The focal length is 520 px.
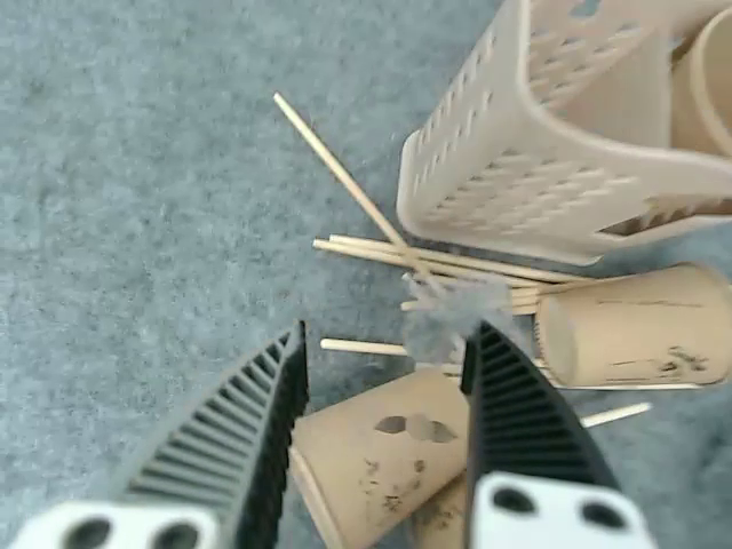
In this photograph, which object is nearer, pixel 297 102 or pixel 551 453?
pixel 551 453

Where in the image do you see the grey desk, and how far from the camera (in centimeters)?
(138, 170), 27.1 centimeters

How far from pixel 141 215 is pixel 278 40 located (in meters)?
0.121

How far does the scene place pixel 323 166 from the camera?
287mm

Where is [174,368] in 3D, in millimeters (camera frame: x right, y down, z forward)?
(-91, 49, 262)

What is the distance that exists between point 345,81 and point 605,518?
0.264 meters

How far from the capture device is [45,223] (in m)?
0.261

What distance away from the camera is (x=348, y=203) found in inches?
11.27

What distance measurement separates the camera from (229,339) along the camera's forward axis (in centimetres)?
26.6

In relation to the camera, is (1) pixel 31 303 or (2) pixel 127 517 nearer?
(2) pixel 127 517

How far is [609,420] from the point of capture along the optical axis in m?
0.299

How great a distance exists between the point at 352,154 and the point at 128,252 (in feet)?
0.424

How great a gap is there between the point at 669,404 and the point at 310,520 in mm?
217

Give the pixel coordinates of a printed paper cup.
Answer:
[384,462]

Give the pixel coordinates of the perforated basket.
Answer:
(538,159)

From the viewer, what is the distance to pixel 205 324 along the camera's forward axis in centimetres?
26.6

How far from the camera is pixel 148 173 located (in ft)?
0.892

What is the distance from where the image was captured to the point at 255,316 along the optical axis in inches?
10.58

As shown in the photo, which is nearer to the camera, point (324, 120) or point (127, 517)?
point (127, 517)

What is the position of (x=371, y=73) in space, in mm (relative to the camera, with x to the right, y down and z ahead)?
(9, -113, 296)
